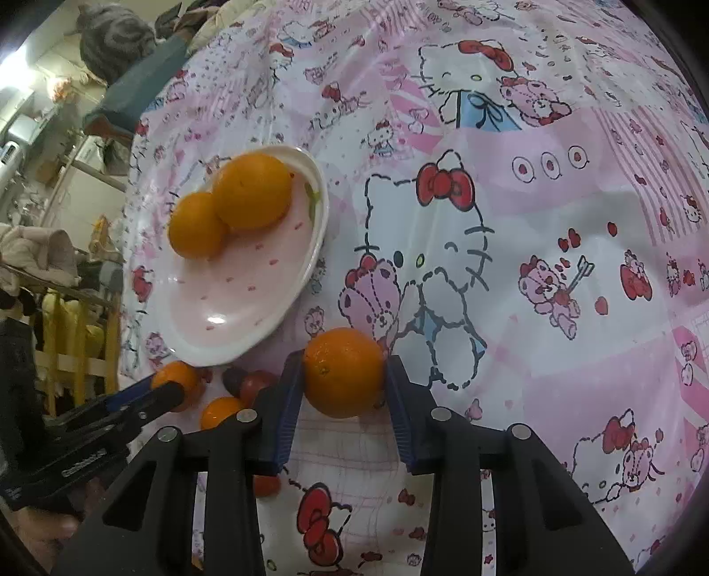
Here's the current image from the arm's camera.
**Tell me the distance from the camera to point 347,315.**
Approx. 15.8cm.

**Estimate depth: the red fruit seen at 268,485.**
Approx. 14.1cm.

**Which is at a greater distance from the camera, point 387,69 or point 558,288?**
Point 387,69.

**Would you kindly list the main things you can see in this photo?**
There are several orange fruits, a pale plate, some small dark reddish items, a cartoon-print cloth and black gripper fingers.

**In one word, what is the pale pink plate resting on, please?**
Cloth

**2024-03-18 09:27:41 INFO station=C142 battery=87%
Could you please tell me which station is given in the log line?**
C142

**Give me the depth of point 313,103.**
Approx. 22.8cm.

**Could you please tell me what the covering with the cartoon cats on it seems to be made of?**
Printed fabric

